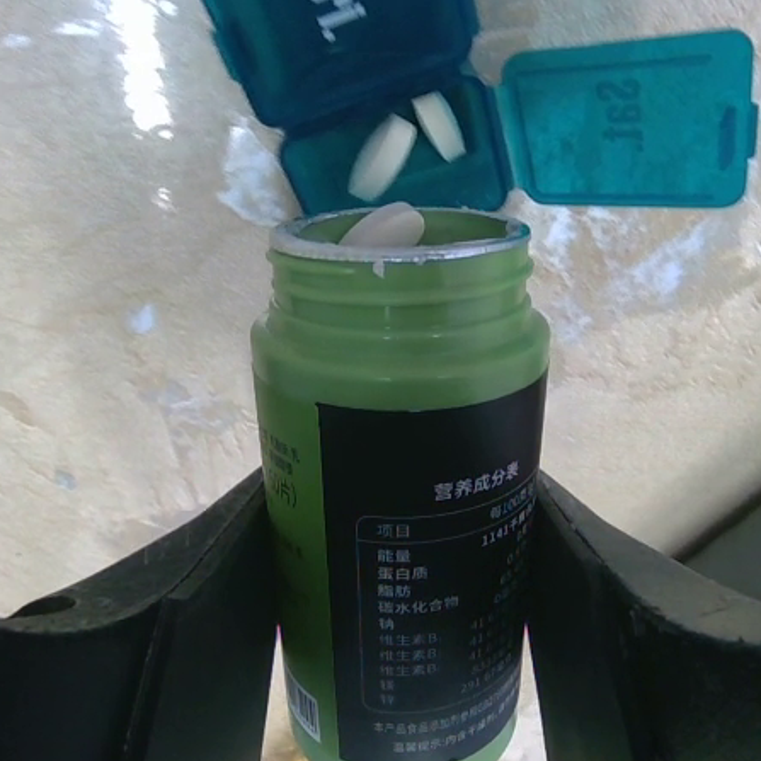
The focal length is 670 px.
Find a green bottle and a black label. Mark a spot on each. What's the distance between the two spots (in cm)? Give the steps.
Green bottle: pixel (402, 358), depth: about 9.1 cm
Black label: pixel (428, 489), depth: about 9.7 cm
Offset across the image: about 1.9 cm
Depth offset = 9.7 - 9.1 = 0.6 cm
Distance = sqrt(offset across the image^2 + depth offset^2) = sqrt(1.9^2 + 0.6^2) = 2.0 cm
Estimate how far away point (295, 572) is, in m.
0.111
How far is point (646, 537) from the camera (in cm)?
25.0
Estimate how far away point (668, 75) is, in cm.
9.8
